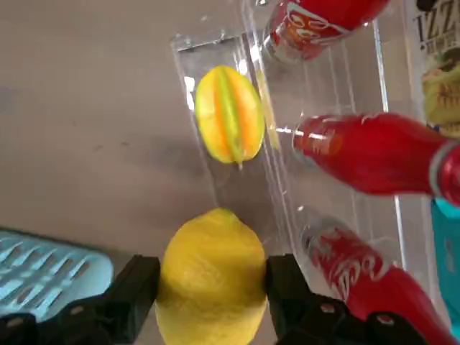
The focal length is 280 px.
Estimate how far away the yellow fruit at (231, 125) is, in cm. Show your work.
Actual size ≈ 10.3 cm
Opposite edges: (219, 66), (239, 163)
Size in the image = √((239 - 219)² + (163 - 66)²) = 99 px
Distance = focal length × actual size / size in the image = 280 × 10.3 / 99 = 29.1 cm
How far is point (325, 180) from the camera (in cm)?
36.4
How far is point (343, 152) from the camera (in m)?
0.171
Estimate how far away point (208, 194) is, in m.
0.357
